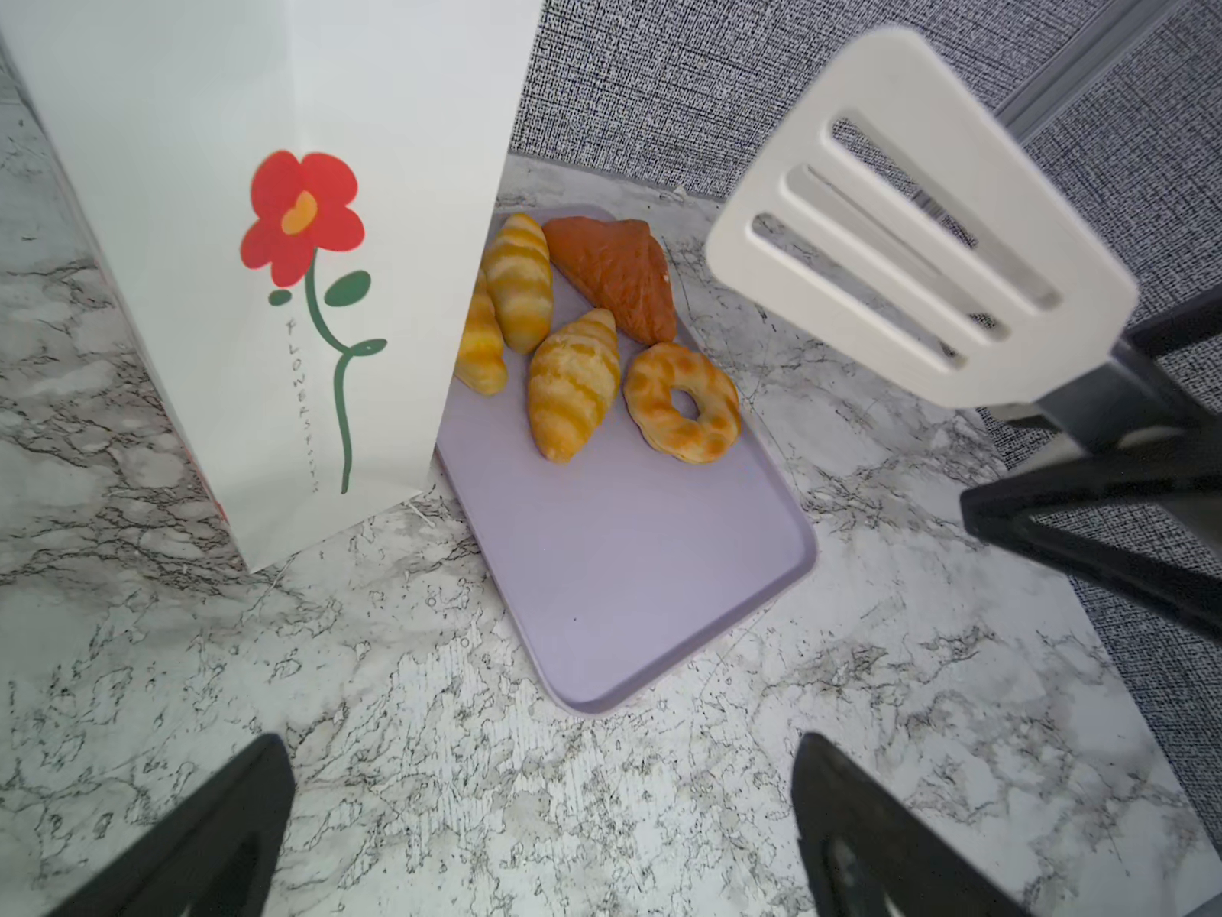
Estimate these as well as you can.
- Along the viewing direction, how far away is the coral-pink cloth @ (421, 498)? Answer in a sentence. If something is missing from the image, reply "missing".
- missing
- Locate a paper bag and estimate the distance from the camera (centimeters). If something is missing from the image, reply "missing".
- (290, 238), 14.1 cm
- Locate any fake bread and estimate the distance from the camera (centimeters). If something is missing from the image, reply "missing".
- (573, 384), 36.9 cm
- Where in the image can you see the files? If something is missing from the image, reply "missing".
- missing
